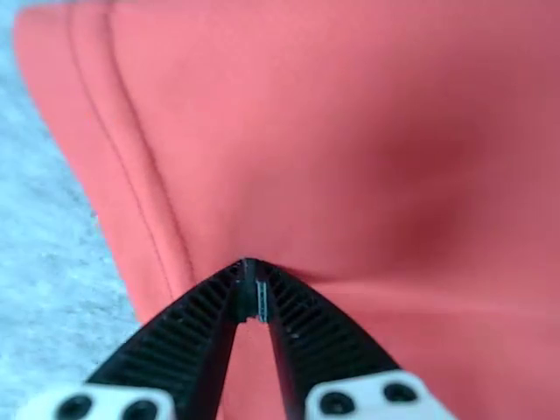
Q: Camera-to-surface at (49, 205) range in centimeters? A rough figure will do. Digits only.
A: 11
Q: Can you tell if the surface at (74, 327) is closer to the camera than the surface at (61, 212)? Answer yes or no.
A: no
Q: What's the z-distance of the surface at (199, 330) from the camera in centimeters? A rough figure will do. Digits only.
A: 10
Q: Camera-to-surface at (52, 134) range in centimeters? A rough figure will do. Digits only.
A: 11
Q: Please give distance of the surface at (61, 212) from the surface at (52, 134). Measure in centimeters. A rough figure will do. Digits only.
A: 2
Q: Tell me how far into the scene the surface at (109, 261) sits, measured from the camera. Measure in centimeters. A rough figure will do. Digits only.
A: 12
